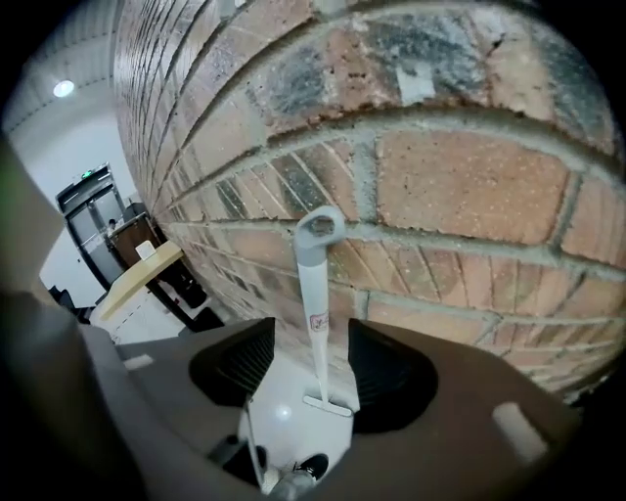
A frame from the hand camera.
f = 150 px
### How far does the broom at 311,285 lie from the point of view of this shot? A rough figure will do.
Around 11 centimetres.

### distance from camera to the spot at pixel 438,274? A rough figure will do.
Depth: 8 centimetres.

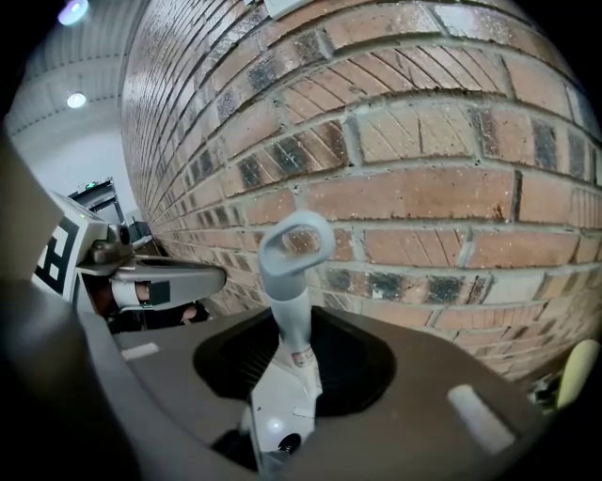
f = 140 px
### How far does the spot at pixel 203,223 lie from the point of view of this shot? A rough figure will do.
Around 36 centimetres.

### distance from camera to the broom at 287,283? A rough figure will do.
Depth: 7 centimetres.

